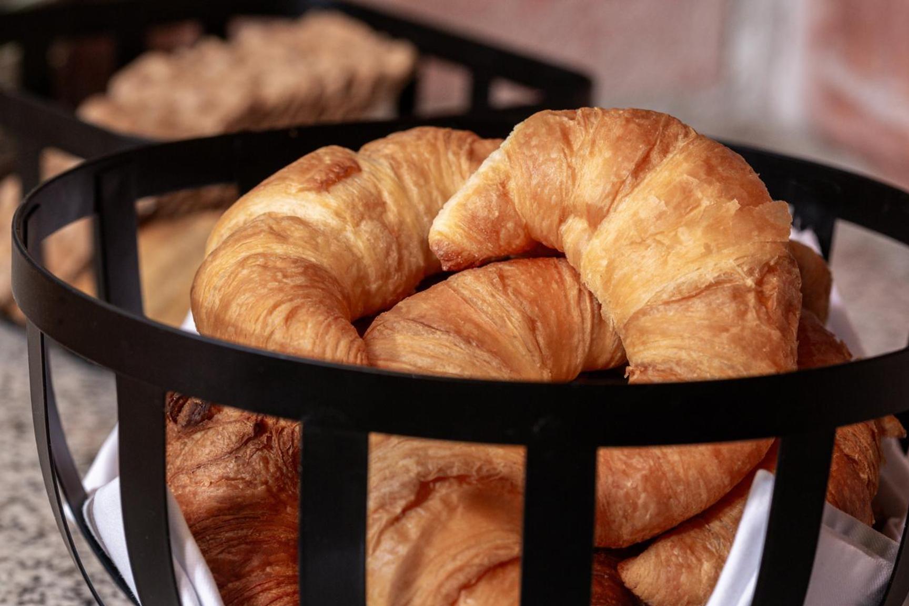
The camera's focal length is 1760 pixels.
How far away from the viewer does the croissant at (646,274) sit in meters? 0.540 m.
